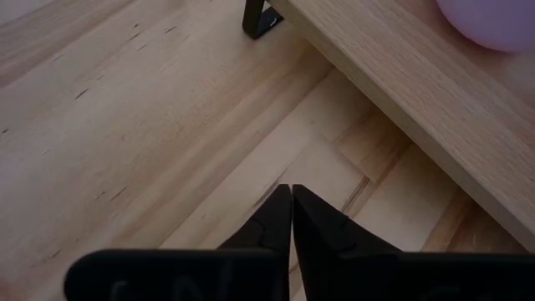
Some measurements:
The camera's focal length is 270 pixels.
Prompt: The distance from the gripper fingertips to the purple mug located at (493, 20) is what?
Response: 13.0 centimetres.

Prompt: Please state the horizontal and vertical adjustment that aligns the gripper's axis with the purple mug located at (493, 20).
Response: 9.8 centimetres to the right; 7.1 centimetres up.

